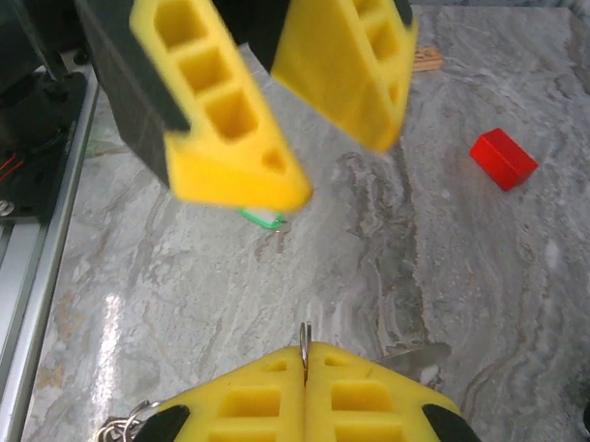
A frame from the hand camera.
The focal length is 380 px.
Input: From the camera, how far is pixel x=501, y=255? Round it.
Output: Looks like 35 cm.
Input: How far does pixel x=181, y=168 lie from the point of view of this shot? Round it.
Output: Maybe 9 cm.
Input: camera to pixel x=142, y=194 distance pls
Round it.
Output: Pixel x=142, y=194 sits about 36 cm away.
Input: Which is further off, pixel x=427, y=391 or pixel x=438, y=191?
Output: Looks like pixel x=438, y=191.
